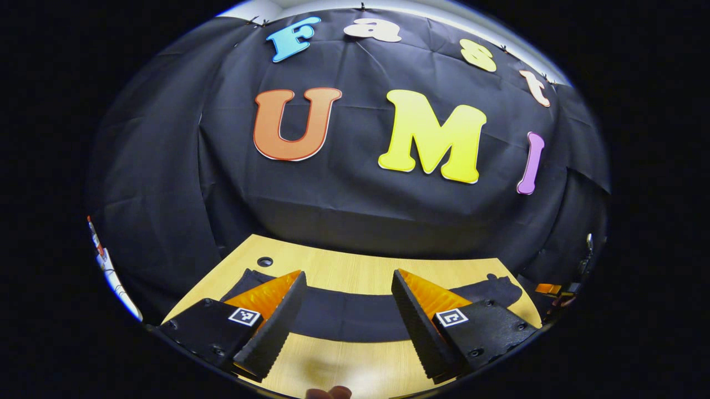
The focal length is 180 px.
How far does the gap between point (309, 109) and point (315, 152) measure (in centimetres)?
16.7

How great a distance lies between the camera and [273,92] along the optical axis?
46.2 cm

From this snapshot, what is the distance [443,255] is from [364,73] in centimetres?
77.7

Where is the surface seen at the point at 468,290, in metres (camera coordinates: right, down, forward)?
(0.358, 0.308, 0.406)

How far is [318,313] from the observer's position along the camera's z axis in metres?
0.314

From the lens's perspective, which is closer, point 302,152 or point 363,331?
point 363,331

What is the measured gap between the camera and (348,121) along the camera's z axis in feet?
1.563

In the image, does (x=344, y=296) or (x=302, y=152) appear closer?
(x=344, y=296)

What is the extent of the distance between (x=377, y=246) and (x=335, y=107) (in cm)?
53.5

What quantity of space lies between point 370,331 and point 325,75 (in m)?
0.811

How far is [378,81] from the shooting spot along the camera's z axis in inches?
16.56

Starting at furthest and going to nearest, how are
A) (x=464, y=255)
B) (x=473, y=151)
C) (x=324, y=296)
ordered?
(x=464, y=255) > (x=473, y=151) > (x=324, y=296)

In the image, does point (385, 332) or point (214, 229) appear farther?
point (214, 229)

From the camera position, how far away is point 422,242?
1.867 feet

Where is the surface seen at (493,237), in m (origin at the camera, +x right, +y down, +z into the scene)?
(0.566, 0.157, 0.544)

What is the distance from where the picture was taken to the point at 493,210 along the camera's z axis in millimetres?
497

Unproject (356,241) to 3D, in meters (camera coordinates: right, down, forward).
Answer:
(0.011, 0.145, 0.585)

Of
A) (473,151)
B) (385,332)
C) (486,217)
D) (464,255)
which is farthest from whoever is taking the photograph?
(464,255)

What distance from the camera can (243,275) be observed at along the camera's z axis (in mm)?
374

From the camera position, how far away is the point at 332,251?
58.6cm

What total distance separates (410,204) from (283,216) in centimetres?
42.1

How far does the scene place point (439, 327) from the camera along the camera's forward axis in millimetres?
57

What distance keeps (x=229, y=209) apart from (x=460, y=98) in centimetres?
97.5
